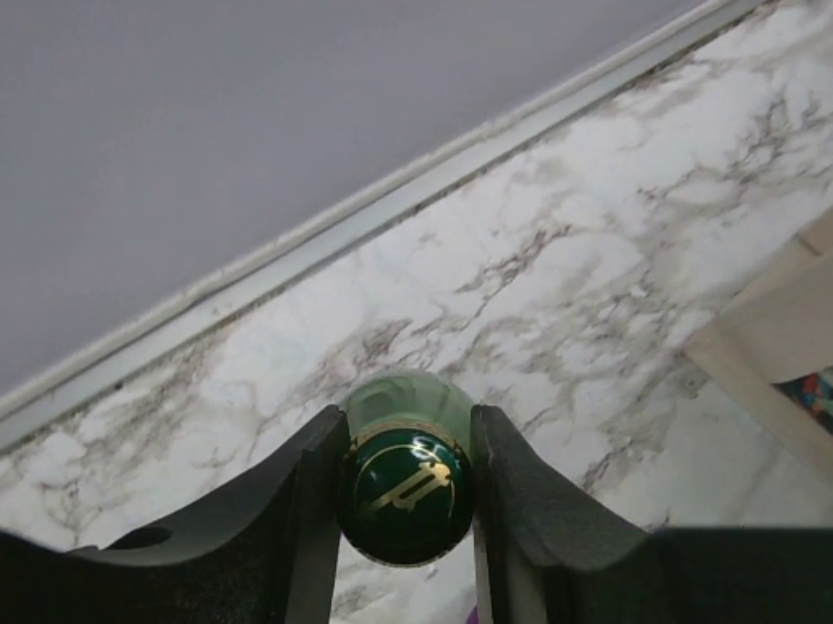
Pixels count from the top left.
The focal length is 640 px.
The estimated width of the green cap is 2.5 centimeters.
